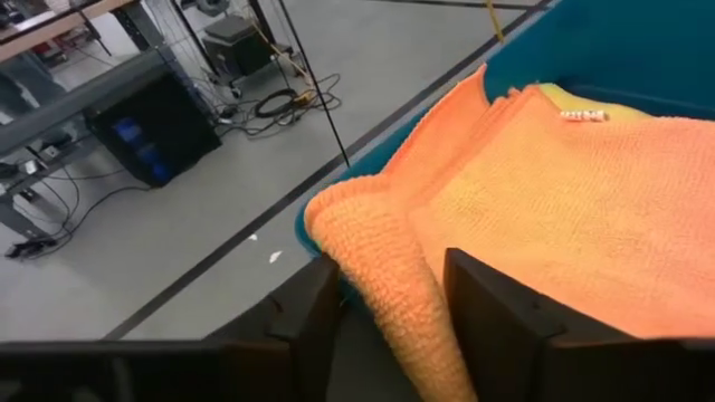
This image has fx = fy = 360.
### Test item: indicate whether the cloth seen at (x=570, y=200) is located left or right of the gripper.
right

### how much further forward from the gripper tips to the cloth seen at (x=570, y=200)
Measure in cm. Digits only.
6.7

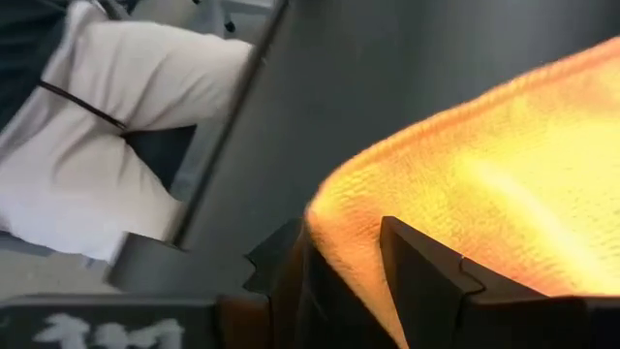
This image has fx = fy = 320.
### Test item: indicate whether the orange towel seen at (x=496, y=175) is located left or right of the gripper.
right

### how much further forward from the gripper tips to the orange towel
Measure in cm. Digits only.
0.7

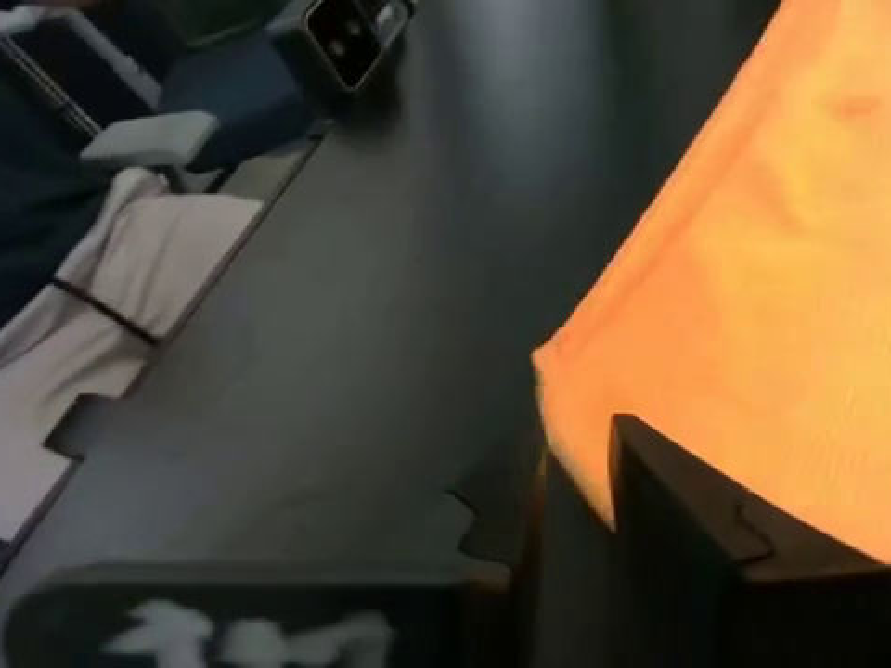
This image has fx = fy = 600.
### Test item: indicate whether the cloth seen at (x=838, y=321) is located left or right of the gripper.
right

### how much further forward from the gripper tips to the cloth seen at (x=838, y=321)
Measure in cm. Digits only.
6.2

